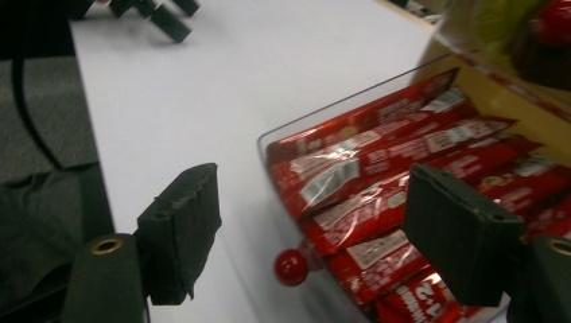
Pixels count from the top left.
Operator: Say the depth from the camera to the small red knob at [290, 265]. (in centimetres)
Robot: 13.4
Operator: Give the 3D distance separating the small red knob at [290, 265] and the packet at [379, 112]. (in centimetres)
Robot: 10.4
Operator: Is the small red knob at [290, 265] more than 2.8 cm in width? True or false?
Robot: false
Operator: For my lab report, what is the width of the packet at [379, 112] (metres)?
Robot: 0.014
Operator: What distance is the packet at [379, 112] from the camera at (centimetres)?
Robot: 17.7
